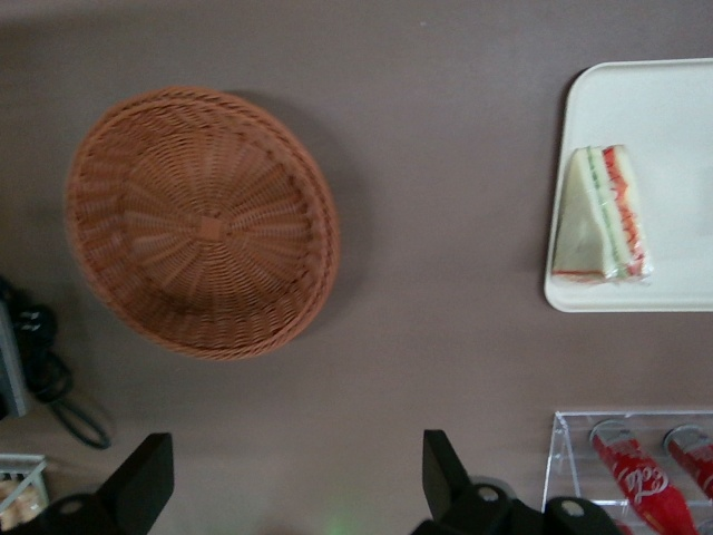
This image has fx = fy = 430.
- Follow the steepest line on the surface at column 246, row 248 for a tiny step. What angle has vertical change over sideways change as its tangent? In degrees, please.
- 1°.
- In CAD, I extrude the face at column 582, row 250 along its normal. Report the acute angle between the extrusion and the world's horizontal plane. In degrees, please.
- 5°.
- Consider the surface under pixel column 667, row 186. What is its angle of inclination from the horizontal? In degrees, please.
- 1°.
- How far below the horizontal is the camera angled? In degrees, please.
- 70°.
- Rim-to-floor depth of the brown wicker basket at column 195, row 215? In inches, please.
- 1.7 inches.
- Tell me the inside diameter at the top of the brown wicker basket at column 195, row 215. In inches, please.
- 10.7 inches.
